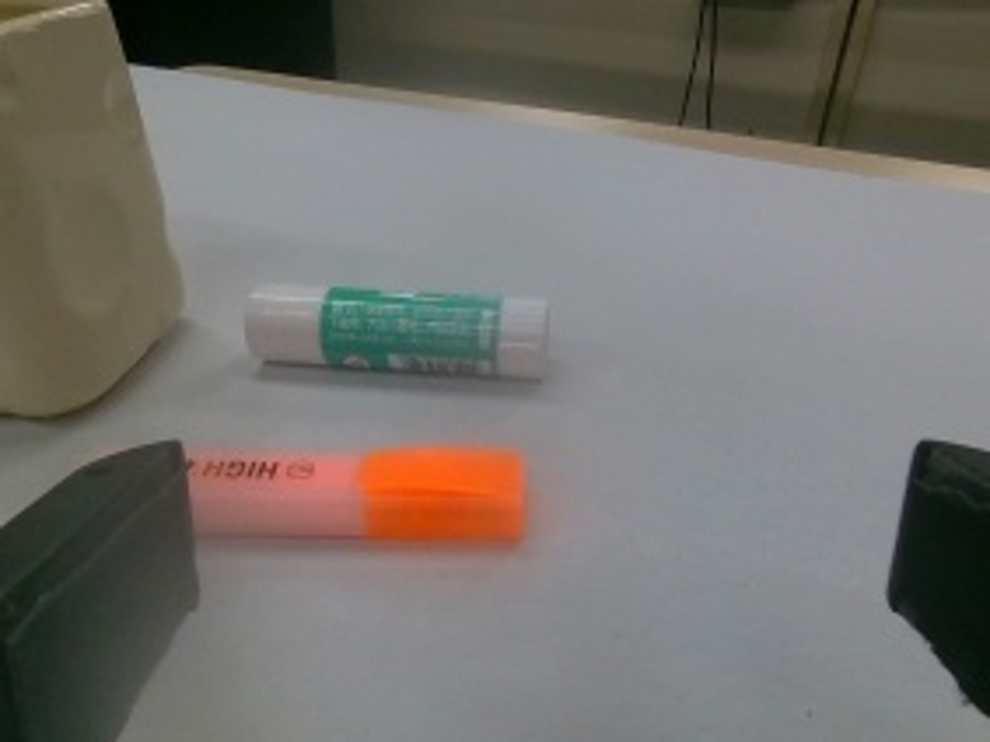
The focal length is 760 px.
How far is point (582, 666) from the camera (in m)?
0.160
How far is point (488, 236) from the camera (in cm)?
33.2
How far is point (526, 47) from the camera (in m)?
1.490
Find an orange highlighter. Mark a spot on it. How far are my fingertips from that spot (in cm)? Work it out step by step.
Where the fingertips would meet: at (531, 463), depth ≈ 11.2 cm
Orange highlighter: at (358, 491), depth ≈ 18.5 cm
Forward = object depth − fingertip depth = 18.5 − 11.2 = 7.3 cm
Right of the fingertips ≈ -3.6 cm
Down from the fingertips ≈ 1.1 cm
Total distance = √(forward² + right² + down²) = √(7.3² + (-3.6)² + 1.1²) = 8.2 cm
